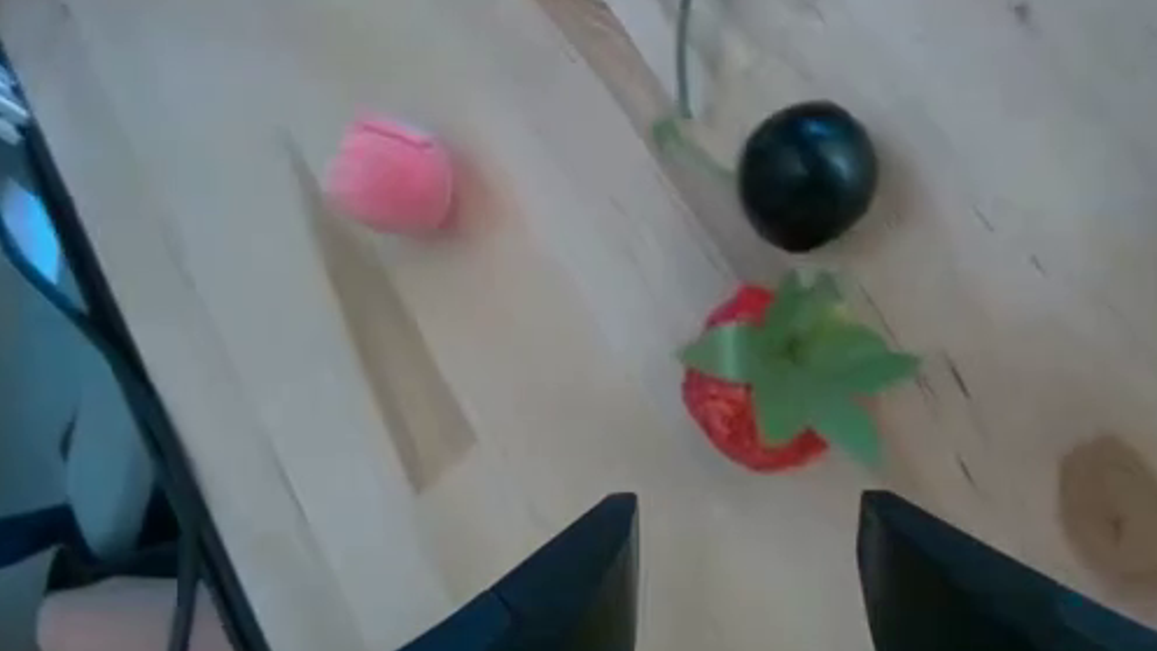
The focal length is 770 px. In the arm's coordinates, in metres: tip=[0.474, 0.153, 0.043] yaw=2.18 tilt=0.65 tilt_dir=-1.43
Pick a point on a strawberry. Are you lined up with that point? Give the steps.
Strawberry: at (770, 393)
Spot straight below the gripper: (855, 484)
Gap right in the image ≈ -0.008 m
Gap up in the image ≈ 0.018 m
Image right, in the arm's axes = (cos(yaw), sin(yaw)) = (cos(2.18), sin(2.18)) = (-0.572, 0.820)
Image up, in the arm's axes = (-sin(yaw), cos(yaw)) = (-0.820, -0.572)
Move = gap right * image right + gap up * image up = -0.008 * (-0.572, 0.820) + 0.018 * (-0.820, -0.572) = (-0.010, -0.017) m
Target = tip + move = (0.474, 0.153) + (-0.010, -0.017) = (0.464, 0.136) m
Length of the move = sqrt((-0.010)^2 + (-0.017)^2) = 0.01972 m
Lined up (within 0.02 m)? 0.01972 < 0.02, so yes
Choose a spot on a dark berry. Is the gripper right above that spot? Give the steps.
Dark berry: at (808, 171)
Spot straight below the gripper: (855, 484)
Gap right in the image ≈ -0.002 m
Gap up in the image ≈ 0.054 m
Image right, in the arm's axes = (cos(yaw), sin(yaw)) = (cos(2.18), sin(2.18)) = (-0.572, 0.820)
Image up, in the arm's axes = (-sin(yaw), cos(yaw)) = (-0.820, -0.572)
Move = gap right * image right + gap up * image up = -0.002 * (-0.572, 0.820) + 0.054 * (-0.820, -0.572) = (-0.043, -0.033) m
Target = tip + move = (0.474, 0.153) + (-0.043, -0.033) = (0.431, 0.120) m
Length of the move = sqrt((-0.043)^2 + (-0.033)^2) = 0.054 m
Lined up (within 0.02 m)? 0.054 >= 0.02, so no
